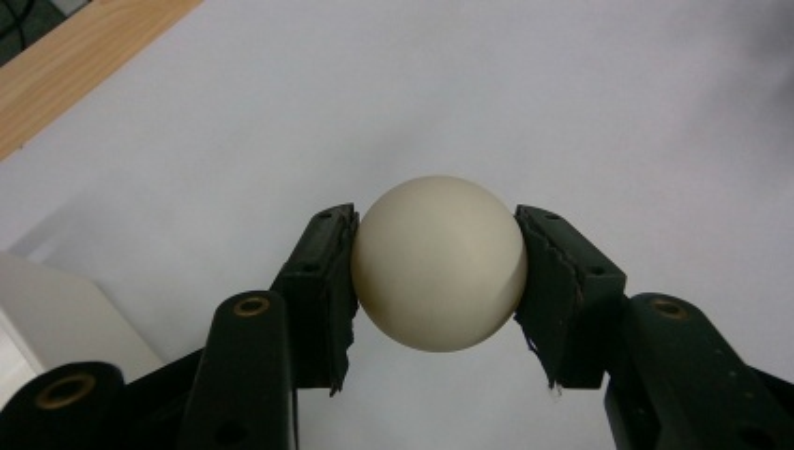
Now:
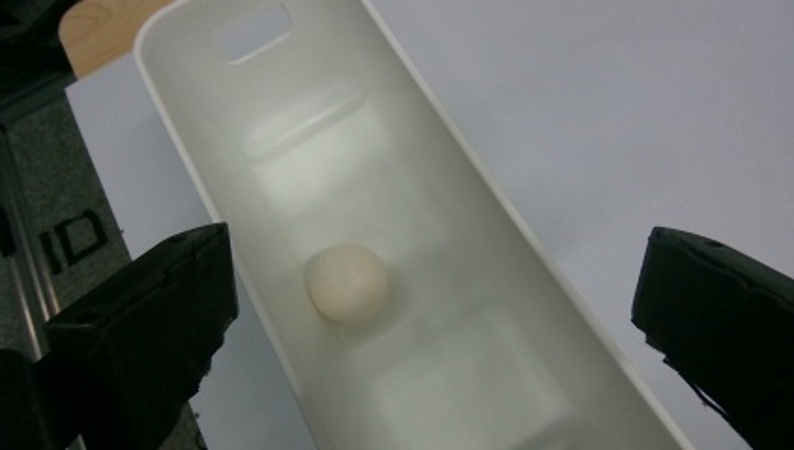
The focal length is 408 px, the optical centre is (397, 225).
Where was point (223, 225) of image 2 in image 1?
on the gripper
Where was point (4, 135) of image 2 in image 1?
out of view
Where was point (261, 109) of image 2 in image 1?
out of view
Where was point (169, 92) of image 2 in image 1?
out of view
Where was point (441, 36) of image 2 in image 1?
[176, 208]
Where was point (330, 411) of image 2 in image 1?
out of view
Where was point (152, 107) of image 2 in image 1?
out of view
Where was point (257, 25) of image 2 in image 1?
out of view
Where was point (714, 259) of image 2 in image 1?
on the gripper
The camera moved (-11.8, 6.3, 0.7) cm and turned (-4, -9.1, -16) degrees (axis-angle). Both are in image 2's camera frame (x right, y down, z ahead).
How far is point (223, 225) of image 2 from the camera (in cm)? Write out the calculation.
Match in image 1: it moves with the camera, so can't triangulate
Estimated depth ≈ 8.4 cm
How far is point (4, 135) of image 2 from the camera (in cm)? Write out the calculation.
Match in image 1: out of view, so can't triangulate
Estimated depth ≈ 114.9 cm
